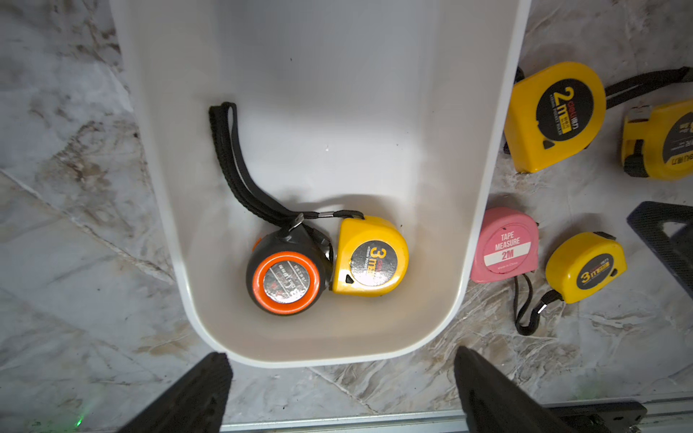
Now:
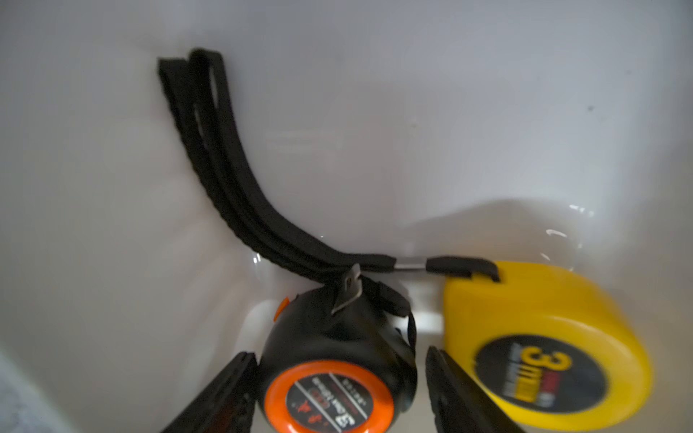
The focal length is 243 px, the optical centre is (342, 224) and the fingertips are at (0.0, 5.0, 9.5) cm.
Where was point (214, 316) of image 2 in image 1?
[219, 246]
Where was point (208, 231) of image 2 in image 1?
[221, 205]
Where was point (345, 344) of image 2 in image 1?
[295, 246]
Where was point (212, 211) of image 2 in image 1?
[226, 192]
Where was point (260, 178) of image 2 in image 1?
[250, 171]
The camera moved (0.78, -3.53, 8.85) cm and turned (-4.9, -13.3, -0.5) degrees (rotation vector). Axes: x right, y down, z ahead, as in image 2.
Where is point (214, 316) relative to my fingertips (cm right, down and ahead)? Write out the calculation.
Match in image 1: (219, 246)
Lens distortion: small
Corrected for the turn = (219, 246) rotated by (4.9, 13.3, 0.5) degrees = (284, 223)
Disparity in y = 223 − 316 = -93 px
Pixels from centre = 223 − 224 = -1 px
Depth = (focal length × move down − pixels from centre × move ahead) ÷ disparity = (243 × (-3.53) − (-1) × 8.85) ÷ (-93) = (-857.79 − (-8.85)) ÷ (-93) = -848.94 ÷ (-93) = 9.1 cm
Right of the camera ≈ -4.8 cm
Down from the camera ≈ 3.2 cm
From the fingertips = (right, down, depth) − fingertips = (-4.8, 3.2, 9.1) − (0.0, 5.0, 9.5) = (-4.8, -1.8, -0.4) cm
If I closed now, would that point be between the fingertips? no
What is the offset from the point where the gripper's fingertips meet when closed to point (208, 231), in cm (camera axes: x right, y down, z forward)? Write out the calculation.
Match in image 1: (221, 205)
Lens distortion: small
Corrected for the turn = (221, 205) rotated by (4.9, 13.3, 0.5) degrees = (285, 185)
Disparity in x = 285 − 208 = 77 px
Pixels from centre = 285 − 342 = -57 px
Depth = (focal length × move right − pixels from centre × move ahead) ÷ disparity = (243 × 0.78 − (-57) × 8.85) ÷ 77 = (189.54 − (-504.45)) ÷ 77 = 693.99 ÷ 77 = 9.0 cm
Right of the camera = (x − centre x) × depth ÷ focal length = (208 − 342) × 9.0 ÷ 243 = -5.0 cm
Down from the camera = (y − centre y) × depth ÷ focal length = (231 − 224) × 9.0 ÷ 243 = 0.3 cm
From the fingertips = (right, down, depth) − fingertips = (-5.0, 0.3, 9.0) − (0.0, 5.0, 9.5) = (-5.0, -4.7, -0.5) cm
If I closed now, would that point be between the fingertips? no
